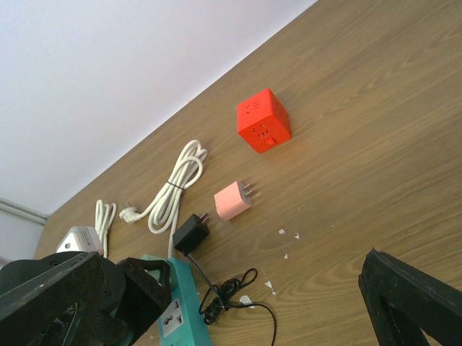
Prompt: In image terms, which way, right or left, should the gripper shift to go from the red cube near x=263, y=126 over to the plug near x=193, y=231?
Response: left

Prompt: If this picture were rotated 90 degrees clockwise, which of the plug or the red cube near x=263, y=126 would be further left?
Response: the plug

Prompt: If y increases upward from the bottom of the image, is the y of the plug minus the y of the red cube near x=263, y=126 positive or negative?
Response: negative

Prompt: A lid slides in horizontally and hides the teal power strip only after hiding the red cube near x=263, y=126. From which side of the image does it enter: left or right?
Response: right

